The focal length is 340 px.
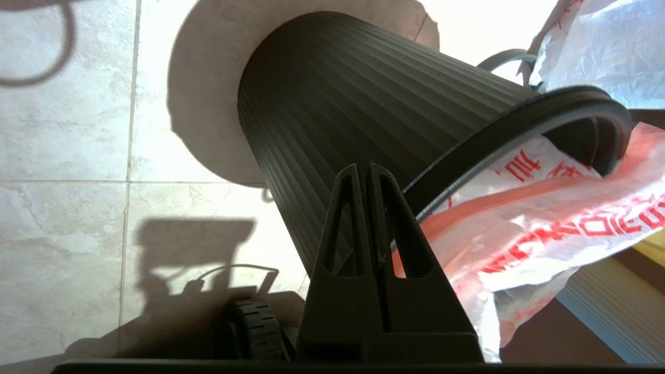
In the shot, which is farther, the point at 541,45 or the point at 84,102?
the point at 541,45

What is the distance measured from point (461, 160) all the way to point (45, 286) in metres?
0.486

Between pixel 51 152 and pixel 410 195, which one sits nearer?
pixel 410 195

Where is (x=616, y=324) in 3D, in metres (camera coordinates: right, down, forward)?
(0.617, 0.294, 0.730)

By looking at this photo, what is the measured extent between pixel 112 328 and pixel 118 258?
146 mm

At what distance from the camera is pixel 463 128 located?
0.157 metres

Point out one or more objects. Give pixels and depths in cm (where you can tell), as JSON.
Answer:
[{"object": "new bag", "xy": [546, 217]}, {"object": "black ribbed bin", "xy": [364, 103], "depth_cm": 20.0}]

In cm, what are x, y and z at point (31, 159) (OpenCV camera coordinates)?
(-27.8, -2.9, 30.9)

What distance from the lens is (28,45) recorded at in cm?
26.1

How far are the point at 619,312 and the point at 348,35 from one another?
0.842m

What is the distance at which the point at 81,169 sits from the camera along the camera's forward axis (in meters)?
0.334

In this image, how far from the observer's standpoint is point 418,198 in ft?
0.471

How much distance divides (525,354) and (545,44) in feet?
3.111

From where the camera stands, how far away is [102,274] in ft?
1.390

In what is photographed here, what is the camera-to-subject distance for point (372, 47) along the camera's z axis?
245 mm

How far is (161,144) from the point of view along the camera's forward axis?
35.8 cm

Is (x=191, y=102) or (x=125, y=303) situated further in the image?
(x=125, y=303)

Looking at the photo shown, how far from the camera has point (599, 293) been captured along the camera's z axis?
753mm
